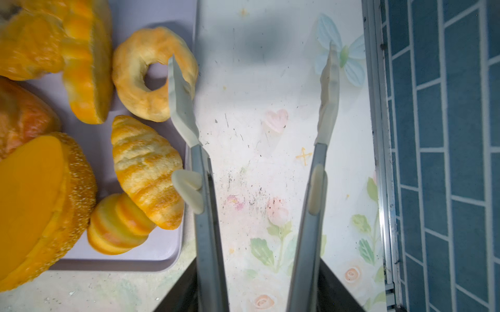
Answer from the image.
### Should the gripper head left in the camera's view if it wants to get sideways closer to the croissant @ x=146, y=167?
Yes.

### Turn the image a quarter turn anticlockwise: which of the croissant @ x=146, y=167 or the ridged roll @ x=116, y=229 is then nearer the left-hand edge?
The croissant.

